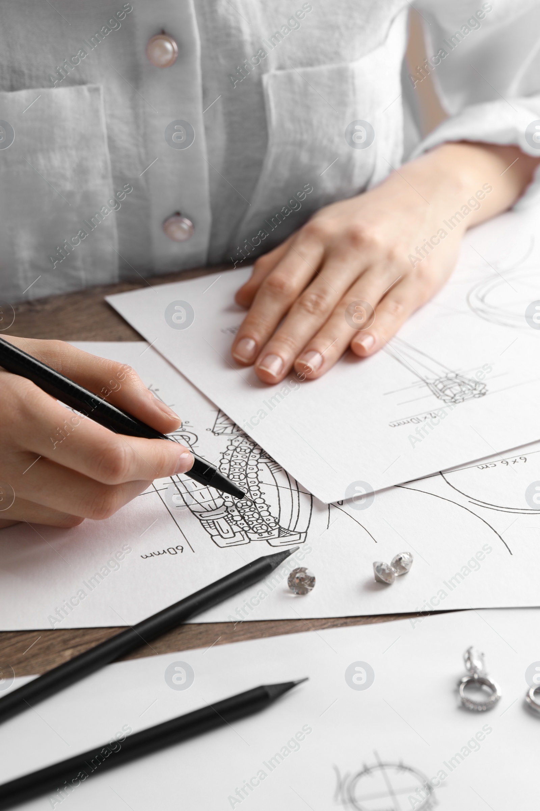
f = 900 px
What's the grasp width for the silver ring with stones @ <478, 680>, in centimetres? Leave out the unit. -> 2.1
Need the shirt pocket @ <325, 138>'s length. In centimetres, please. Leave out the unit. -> 17.2
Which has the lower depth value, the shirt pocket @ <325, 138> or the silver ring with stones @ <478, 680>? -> silver ring with stones
